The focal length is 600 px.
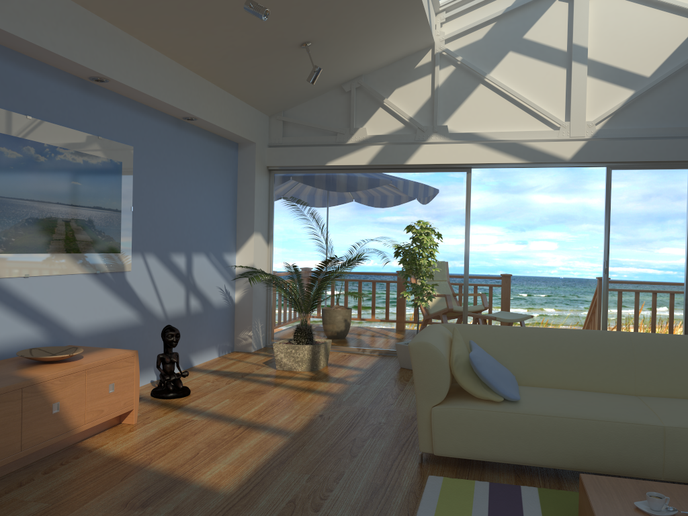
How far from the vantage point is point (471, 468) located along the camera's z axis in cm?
307

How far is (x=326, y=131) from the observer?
6.46m

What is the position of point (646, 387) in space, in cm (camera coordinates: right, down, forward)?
(171, 73, 337)

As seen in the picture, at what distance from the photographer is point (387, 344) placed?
6.34 metres

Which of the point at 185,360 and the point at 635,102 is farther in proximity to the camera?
the point at 635,102

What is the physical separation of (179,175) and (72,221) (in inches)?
55.6

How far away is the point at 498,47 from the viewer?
600cm

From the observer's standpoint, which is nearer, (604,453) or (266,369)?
(604,453)

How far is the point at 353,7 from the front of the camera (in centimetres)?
478

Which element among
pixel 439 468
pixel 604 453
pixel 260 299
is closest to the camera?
pixel 604 453

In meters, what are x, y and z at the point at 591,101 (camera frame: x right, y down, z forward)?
(2.41, -1.52, 5.79)

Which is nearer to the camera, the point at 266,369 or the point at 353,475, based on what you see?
the point at 353,475

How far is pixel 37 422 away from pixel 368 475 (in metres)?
1.64

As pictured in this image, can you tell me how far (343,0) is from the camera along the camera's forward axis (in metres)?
4.63

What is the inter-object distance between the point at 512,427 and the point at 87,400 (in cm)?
226

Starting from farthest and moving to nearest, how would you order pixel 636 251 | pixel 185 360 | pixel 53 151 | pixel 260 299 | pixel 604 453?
pixel 260 299 → pixel 636 251 → pixel 185 360 → pixel 53 151 → pixel 604 453

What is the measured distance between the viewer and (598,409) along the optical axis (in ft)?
9.65

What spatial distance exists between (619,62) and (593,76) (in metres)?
0.26

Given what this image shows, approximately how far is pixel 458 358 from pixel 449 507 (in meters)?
0.80

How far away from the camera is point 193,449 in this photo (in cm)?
327

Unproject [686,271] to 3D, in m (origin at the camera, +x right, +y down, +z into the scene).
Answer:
(3.21, 0.12, 5.57)

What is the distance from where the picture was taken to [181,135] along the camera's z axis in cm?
516

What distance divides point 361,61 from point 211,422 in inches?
151
